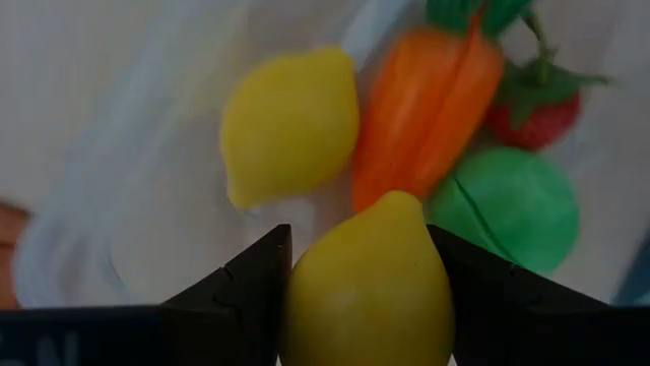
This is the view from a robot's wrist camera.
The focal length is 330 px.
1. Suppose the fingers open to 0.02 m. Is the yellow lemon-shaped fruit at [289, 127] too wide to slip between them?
yes
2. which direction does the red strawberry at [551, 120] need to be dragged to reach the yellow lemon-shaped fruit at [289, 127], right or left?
left
